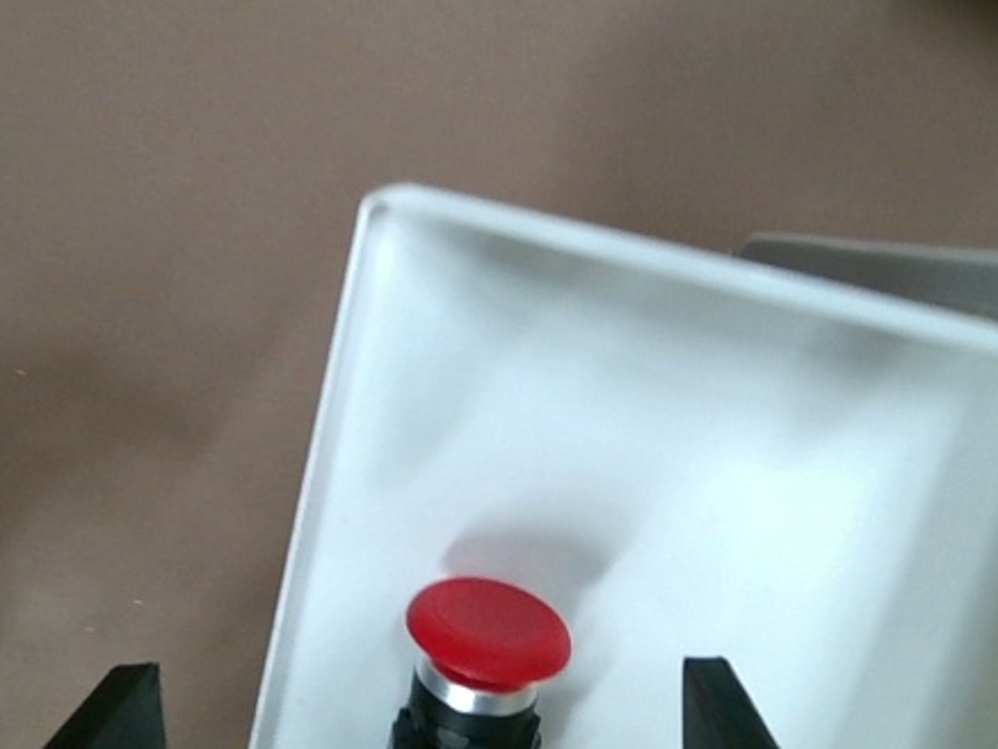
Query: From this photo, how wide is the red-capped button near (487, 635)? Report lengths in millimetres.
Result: 37 millimetres
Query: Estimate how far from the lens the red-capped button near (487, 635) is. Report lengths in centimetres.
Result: 19.5 centimetres
